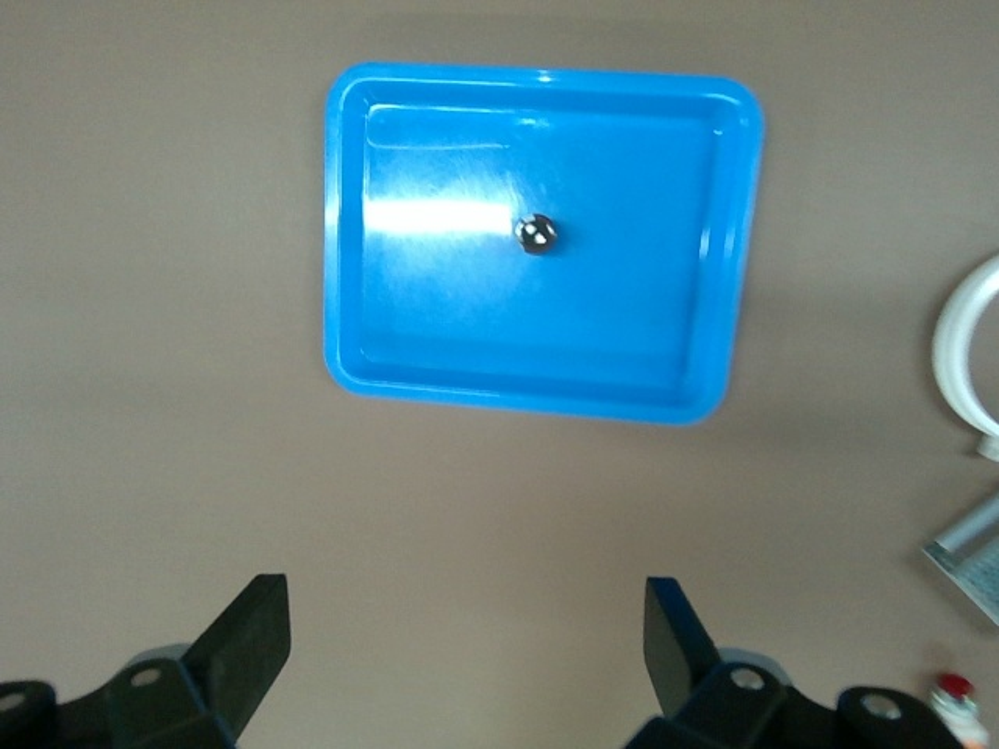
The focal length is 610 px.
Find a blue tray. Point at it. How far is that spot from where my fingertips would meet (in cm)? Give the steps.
Where the fingertips would meet: pixel (466, 609), depth ≈ 16.4 cm
Blue tray: pixel (604, 319), depth ≈ 51.1 cm
Forward = object depth − fingertip depth = 51.1 − 16.4 = 34.7 cm
Right of the fingertips ≈ 9.5 cm
Down from the fingertips ≈ -11.5 cm
Total distance = √(forward² + right² + down²) = √(34.7² + 9.5² + (-11.5)²) = 37.8 cm
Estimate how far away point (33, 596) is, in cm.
62.5
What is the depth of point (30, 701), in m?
0.096
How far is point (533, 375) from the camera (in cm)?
52.7
